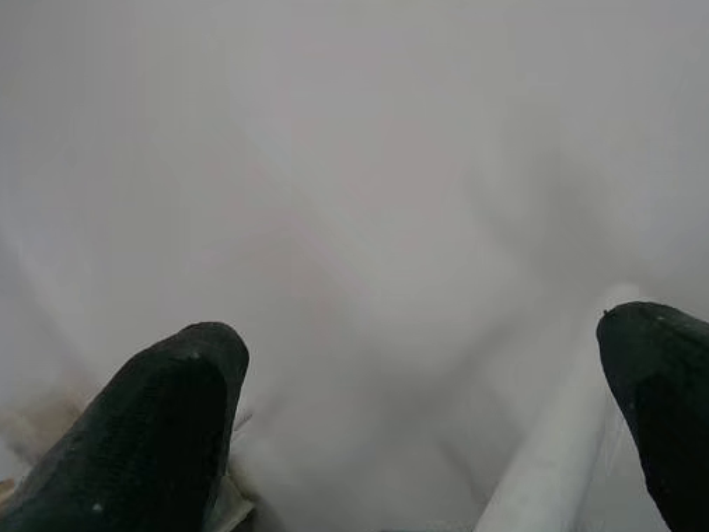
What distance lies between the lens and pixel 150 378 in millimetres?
76

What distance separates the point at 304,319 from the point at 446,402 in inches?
9.71

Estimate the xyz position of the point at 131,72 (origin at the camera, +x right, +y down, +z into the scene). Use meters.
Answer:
(-0.336, -0.293, 0.873)

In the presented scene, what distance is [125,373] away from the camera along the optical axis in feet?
0.255

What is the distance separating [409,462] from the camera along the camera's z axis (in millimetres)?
871

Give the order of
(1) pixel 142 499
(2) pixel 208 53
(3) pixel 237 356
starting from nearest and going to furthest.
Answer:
(1) pixel 142 499, (3) pixel 237 356, (2) pixel 208 53

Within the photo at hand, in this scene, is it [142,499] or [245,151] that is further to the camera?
[245,151]

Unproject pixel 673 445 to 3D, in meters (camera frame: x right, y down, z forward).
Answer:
(0.043, 0.024, 0.074)

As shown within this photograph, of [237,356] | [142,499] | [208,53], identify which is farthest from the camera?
[208,53]

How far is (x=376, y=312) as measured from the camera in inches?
31.52

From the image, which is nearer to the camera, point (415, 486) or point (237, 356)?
point (237, 356)

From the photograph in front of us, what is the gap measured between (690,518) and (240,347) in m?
0.074

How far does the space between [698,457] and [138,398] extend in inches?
2.80

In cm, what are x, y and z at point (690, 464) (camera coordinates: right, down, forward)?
(4.3, 2.6, 7.0)

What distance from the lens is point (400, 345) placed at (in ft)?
2.622

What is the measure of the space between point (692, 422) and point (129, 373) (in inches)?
2.91

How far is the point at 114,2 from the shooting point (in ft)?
2.753

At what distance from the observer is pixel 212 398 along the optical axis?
83 millimetres

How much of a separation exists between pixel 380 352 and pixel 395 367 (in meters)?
0.031

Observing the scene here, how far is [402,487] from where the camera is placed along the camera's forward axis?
2.960ft

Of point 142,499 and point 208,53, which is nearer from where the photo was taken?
point 142,499

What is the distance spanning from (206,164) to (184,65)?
0.142m

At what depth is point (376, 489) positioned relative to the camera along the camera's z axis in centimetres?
94.6
